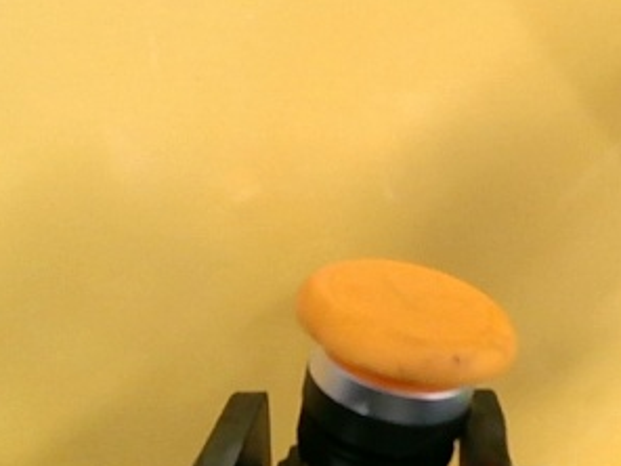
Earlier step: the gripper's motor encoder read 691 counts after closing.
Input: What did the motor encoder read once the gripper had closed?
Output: 691 counts
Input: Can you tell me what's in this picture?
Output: A rounded orange cap sits on a silver and black cylindrical base, with dark gripper-like parts on either side and a blurry plain yellow surface behind it.
Input: Looking at this photo, what's the depth of the yellow-capped button near (408,326), in cm?
Output: 13.9 centimetres
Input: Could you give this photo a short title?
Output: Orange Cap Against a Yellow Background
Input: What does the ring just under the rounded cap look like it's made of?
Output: Silvery metal
